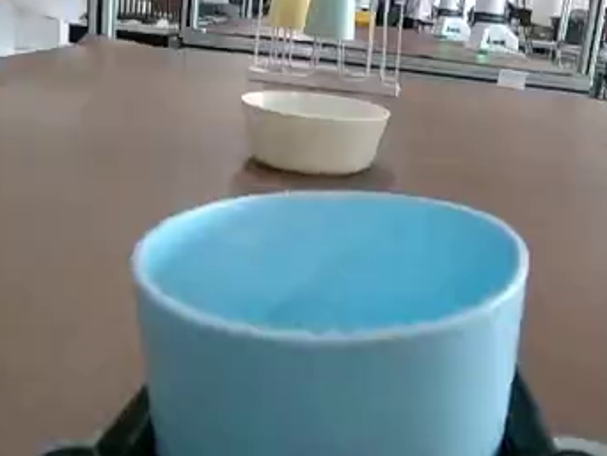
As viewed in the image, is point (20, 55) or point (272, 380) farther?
point (20, 55)

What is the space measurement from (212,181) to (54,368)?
0.803ft

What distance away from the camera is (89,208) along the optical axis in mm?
401

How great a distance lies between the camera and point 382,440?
0.339 feet

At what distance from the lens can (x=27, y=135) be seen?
0.547 m

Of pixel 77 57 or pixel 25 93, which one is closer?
pixel 25 93

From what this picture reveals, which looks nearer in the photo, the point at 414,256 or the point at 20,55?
the point at 414,256

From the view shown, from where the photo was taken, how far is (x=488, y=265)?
5.42 inches

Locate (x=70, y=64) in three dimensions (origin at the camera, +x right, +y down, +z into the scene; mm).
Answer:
(-315, -224, 957)

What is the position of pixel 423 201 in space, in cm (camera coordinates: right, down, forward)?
(2.7, -0.6, 15.1)

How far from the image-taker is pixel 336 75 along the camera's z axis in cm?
117.0

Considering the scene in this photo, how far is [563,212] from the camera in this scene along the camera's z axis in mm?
484

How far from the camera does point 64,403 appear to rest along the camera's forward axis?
0.734 ft

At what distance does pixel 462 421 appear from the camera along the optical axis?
108mm

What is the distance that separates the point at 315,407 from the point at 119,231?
288mm

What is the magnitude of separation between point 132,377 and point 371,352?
0.160 m

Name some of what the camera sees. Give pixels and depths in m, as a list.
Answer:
- blue cup [325, 423]: 0.101 m

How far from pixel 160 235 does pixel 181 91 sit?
73.2 cm
